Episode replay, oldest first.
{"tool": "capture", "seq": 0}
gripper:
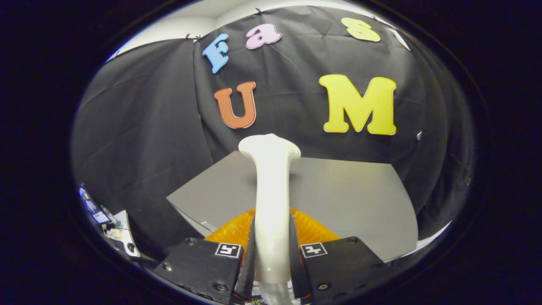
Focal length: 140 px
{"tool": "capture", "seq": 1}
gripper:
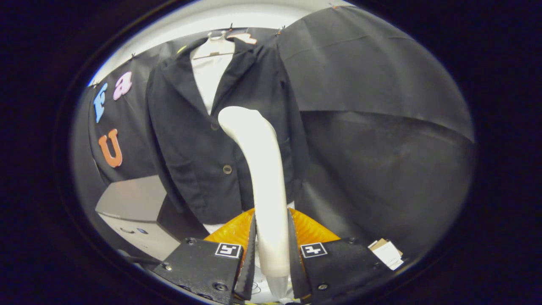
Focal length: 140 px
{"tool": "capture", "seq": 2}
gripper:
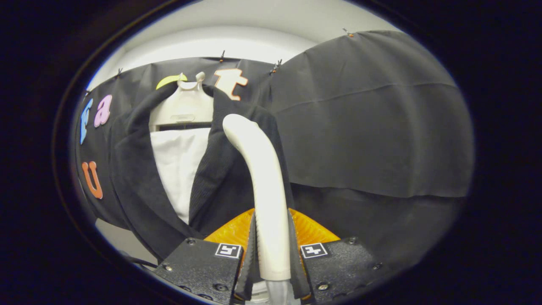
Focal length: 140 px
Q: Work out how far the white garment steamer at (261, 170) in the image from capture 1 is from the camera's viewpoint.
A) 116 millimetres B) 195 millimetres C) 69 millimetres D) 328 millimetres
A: A)
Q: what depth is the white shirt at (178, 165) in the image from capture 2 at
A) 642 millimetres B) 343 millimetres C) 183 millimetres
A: C)
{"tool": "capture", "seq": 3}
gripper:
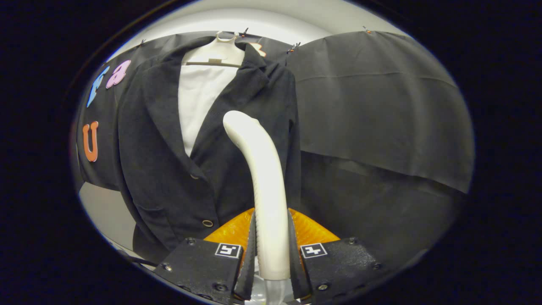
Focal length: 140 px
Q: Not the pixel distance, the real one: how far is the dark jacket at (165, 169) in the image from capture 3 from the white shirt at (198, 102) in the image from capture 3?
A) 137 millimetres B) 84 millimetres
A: A)
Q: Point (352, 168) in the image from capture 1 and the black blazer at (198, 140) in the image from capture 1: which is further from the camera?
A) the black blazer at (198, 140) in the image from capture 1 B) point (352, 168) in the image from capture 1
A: B)
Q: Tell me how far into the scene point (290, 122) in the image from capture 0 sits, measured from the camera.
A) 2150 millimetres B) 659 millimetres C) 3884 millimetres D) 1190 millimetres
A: B)
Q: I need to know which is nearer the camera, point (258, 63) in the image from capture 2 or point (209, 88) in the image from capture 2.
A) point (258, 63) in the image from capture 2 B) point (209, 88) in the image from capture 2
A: B)
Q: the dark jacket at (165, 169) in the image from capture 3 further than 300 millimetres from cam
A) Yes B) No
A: B)
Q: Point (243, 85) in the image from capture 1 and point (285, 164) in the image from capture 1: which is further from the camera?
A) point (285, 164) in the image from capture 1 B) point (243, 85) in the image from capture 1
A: A)
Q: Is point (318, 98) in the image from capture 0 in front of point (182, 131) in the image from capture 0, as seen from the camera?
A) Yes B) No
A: A)
